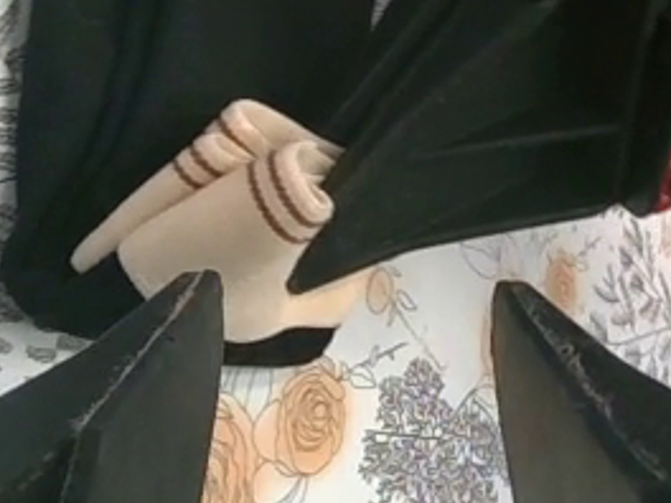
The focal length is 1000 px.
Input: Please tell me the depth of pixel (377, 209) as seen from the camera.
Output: 20.9 cm
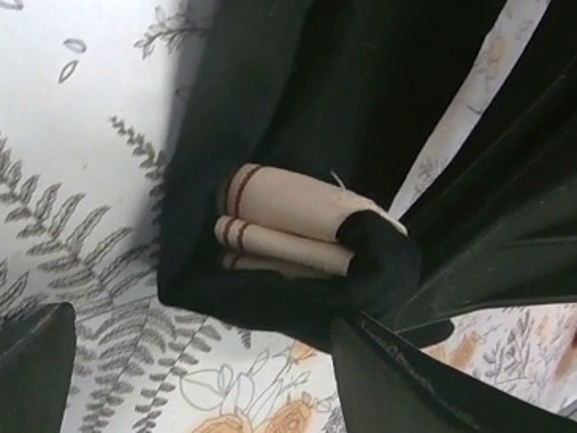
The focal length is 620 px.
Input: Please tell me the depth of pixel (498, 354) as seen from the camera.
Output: 39.8 cm
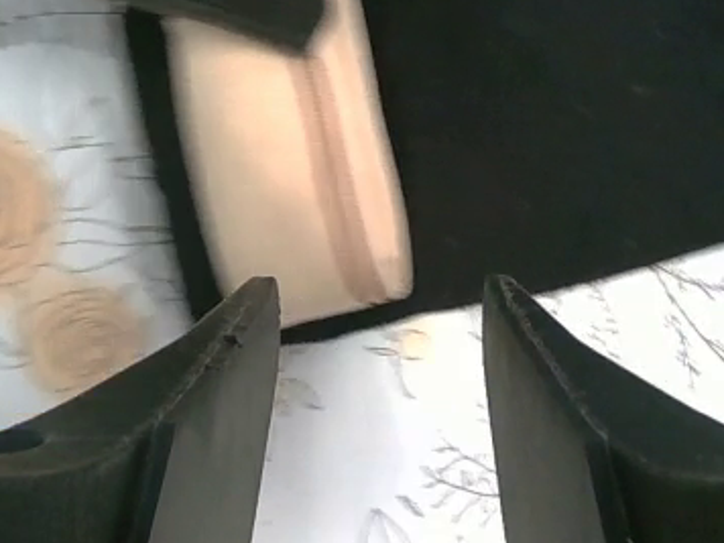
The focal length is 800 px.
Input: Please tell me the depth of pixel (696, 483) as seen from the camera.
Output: 4.7 cm
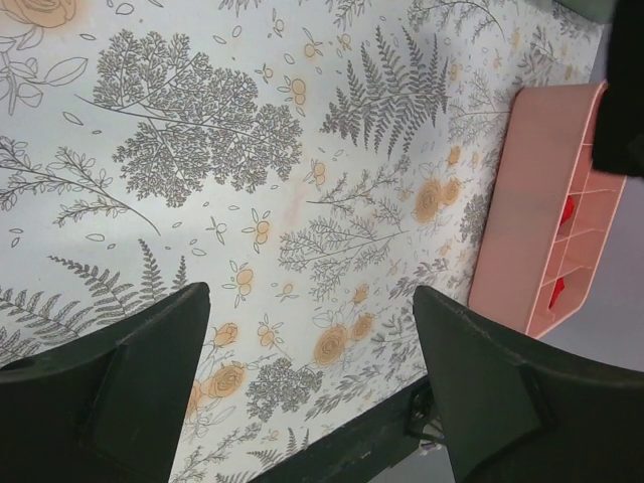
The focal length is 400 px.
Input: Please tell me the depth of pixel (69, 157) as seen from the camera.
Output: 18.7 cm
